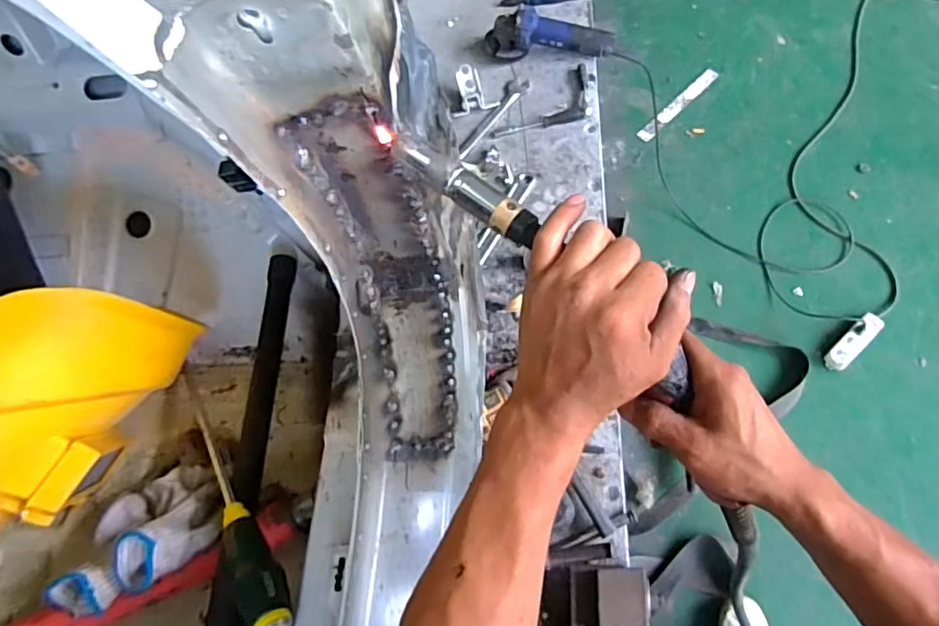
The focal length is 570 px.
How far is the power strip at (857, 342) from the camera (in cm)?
145.2
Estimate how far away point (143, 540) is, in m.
0.50
